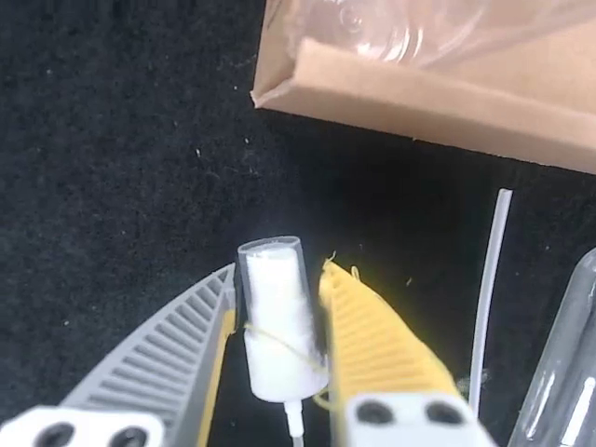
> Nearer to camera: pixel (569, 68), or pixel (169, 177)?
pixel (169, 177)
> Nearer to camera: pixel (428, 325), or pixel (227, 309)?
pixel (227, 309)
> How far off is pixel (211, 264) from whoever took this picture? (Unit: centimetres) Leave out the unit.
12.9
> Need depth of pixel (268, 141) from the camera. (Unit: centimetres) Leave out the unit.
12.8
